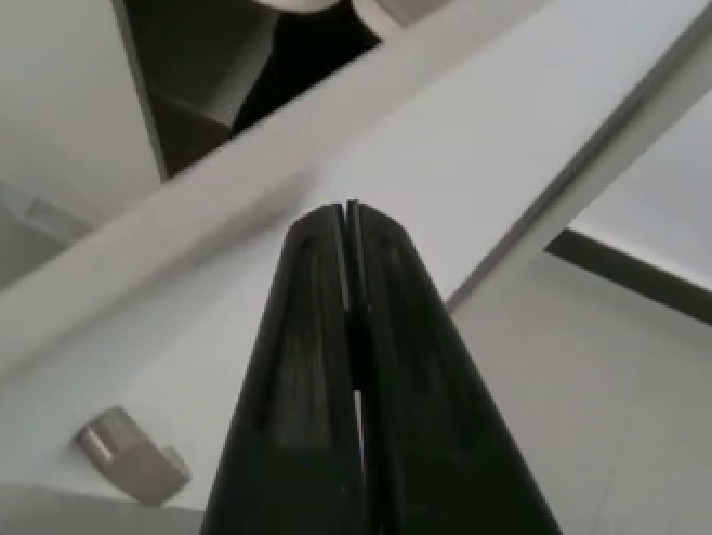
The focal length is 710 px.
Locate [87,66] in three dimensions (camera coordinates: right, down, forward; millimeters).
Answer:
(-203, -152, 514)

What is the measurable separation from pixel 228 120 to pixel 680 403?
769 mm

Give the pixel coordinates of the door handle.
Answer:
(133, 447)

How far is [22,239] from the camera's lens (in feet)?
3.279

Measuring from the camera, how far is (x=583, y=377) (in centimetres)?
103.8

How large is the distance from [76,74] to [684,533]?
0.947m

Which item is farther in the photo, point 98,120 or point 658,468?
point 658,468

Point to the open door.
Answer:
(254, 183)

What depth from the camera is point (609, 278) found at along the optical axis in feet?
3.541

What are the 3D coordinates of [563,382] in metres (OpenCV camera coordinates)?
(0.293, 0.164, 1.034)

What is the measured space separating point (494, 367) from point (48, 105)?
70.5 cm

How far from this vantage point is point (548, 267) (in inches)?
42.68

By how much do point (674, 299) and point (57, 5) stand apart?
0.947 m

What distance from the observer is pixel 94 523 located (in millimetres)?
903

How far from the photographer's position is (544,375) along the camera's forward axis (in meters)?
1.035

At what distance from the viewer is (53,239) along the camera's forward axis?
992mm

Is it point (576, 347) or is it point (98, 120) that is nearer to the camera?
point (98, 120)

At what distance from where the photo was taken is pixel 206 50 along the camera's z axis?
2.184 ft
